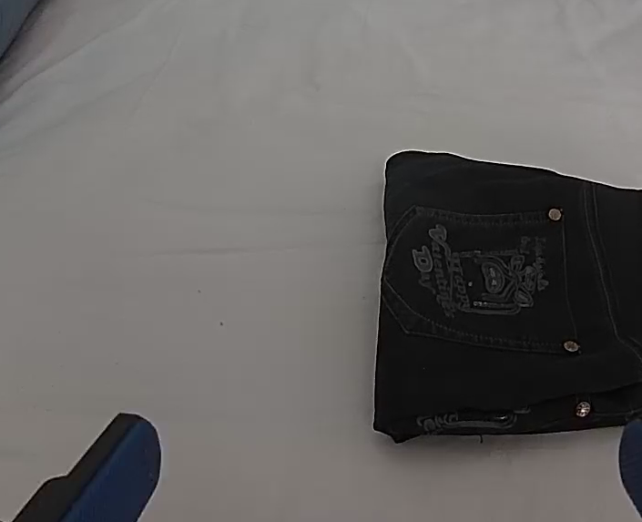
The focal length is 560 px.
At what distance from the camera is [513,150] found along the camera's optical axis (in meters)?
0.51

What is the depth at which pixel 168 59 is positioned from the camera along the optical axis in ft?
2.22

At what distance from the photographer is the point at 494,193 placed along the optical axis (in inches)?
16.27

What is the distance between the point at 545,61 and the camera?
2.035 feet

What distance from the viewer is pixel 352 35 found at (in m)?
0.68

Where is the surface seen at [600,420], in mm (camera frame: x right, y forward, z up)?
(173, 311, -103)

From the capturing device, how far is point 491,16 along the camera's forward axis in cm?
70.9

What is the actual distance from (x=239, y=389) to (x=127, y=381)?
0.270ft

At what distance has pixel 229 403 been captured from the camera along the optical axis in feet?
1.18

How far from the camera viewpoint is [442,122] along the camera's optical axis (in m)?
0.55

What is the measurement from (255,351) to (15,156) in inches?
15.87

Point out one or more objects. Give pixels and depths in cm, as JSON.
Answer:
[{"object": "white bed sheet", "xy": [224, 96], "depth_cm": 60.4}]

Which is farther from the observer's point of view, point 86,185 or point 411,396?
point 86,185

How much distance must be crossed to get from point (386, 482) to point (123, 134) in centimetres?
44.9

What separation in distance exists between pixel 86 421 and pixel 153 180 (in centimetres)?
24.7

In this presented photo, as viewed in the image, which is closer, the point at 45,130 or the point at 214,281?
the point at 214,281

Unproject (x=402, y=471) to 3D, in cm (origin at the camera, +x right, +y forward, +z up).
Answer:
(4.7, 32.0, -12.7)
